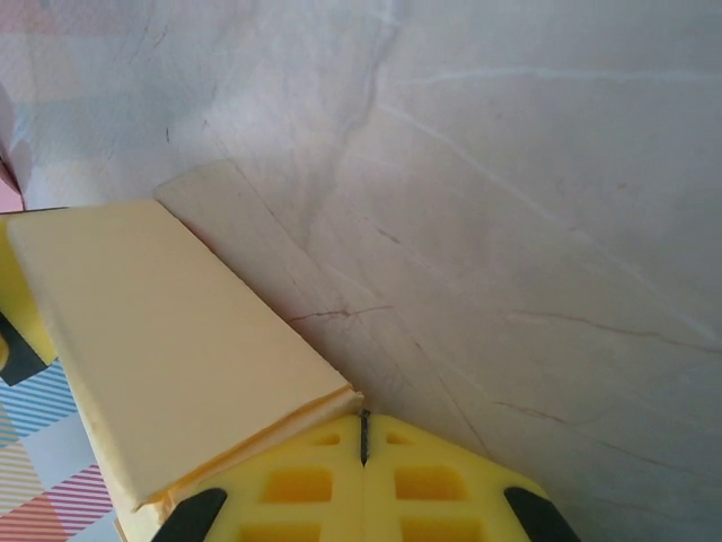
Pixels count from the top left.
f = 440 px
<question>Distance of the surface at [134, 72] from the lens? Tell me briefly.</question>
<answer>Looks like 5.0 in.</answer>
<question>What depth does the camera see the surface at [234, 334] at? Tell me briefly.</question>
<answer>It's about 3.8 in away.</answer>
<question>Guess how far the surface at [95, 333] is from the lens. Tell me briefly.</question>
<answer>About 3.6 in from the camera.</answer>
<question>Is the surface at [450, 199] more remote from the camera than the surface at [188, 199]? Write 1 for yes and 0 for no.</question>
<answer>0</answer>
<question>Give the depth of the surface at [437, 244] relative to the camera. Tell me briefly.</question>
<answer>Maybe 2.7 in.</answer>
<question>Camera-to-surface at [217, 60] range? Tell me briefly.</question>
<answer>3.7 in from the camera.</answer>
